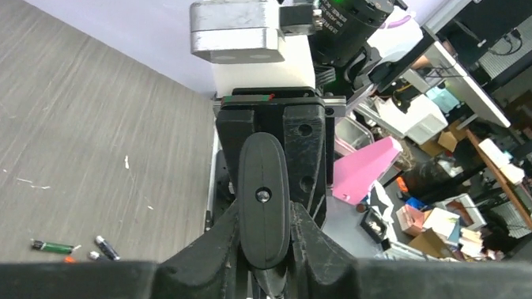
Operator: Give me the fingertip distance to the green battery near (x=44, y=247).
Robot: About 387 mm
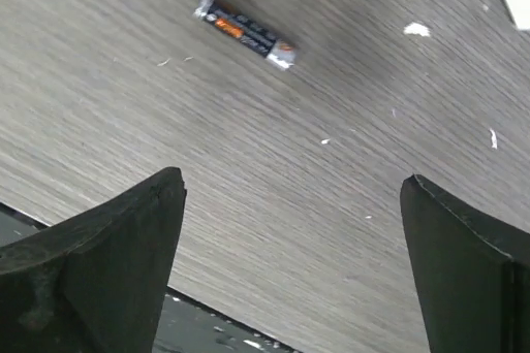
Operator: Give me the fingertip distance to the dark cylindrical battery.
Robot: About 70 mm
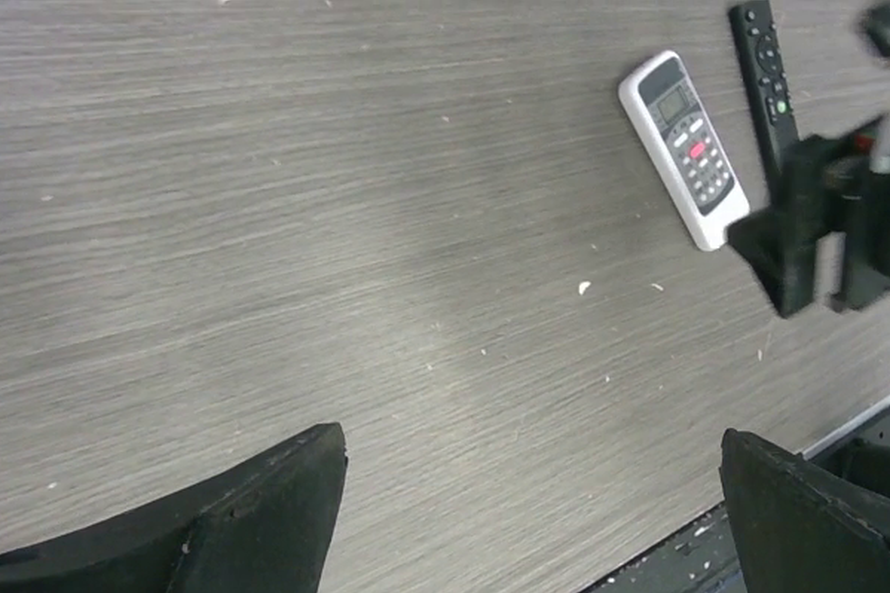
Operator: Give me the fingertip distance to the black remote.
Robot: About 446 mm
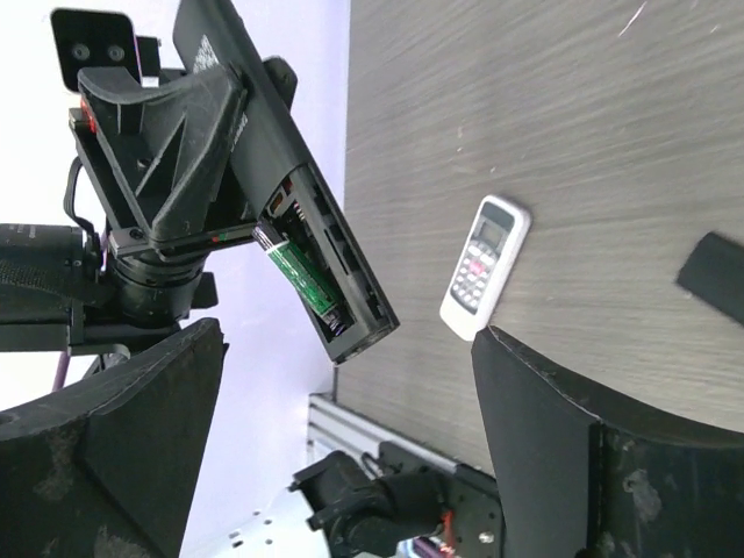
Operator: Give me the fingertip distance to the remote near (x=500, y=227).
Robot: About 328 mm
